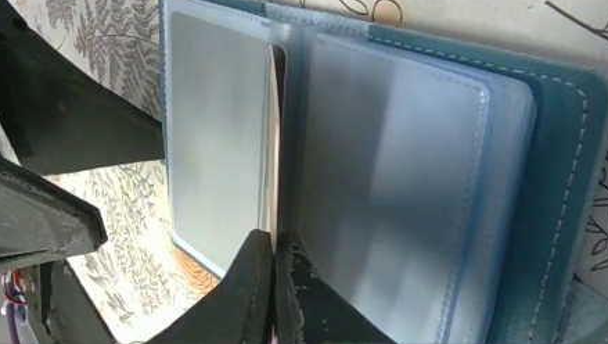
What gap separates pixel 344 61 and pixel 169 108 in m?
0.087

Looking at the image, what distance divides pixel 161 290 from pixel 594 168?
0.692 feet

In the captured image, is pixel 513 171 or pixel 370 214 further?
pixel 370 214

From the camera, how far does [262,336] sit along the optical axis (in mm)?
85

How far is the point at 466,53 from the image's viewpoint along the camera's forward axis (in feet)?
0.408

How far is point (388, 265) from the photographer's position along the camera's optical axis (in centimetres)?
13.8

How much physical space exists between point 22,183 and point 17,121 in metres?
0.076

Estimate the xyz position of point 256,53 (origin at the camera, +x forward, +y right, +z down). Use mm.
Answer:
(162, -13, -32)

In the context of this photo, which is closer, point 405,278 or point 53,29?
point 405,278

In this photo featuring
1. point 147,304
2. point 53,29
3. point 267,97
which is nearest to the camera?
point 267,97

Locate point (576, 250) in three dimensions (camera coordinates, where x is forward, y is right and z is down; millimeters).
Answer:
(114, 51, 15)

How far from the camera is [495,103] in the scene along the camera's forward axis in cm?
11.1

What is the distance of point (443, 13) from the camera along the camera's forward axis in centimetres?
13.2

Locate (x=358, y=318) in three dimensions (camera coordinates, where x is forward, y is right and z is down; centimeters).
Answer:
(9.0, 0.8, 2.2)

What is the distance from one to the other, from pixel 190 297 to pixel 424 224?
0.151 meters

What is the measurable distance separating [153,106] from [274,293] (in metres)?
0.164

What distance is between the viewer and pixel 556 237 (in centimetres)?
11.3

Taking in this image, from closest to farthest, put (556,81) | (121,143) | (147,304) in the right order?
(556,81) < (121,143) < (147,304)

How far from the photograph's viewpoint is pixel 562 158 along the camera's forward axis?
110mm

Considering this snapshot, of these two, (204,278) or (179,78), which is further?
(204,278)

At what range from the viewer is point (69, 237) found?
0.601 ft

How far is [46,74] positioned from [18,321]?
37.5cm

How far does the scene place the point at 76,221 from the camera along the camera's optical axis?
7.08 inches
